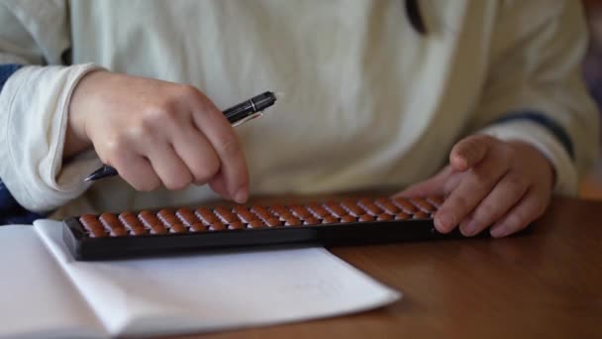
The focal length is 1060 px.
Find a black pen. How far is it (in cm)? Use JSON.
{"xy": [229, 113], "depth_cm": 70.2}
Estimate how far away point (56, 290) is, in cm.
57.3
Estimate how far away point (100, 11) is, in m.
0.811
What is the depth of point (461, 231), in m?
0.720
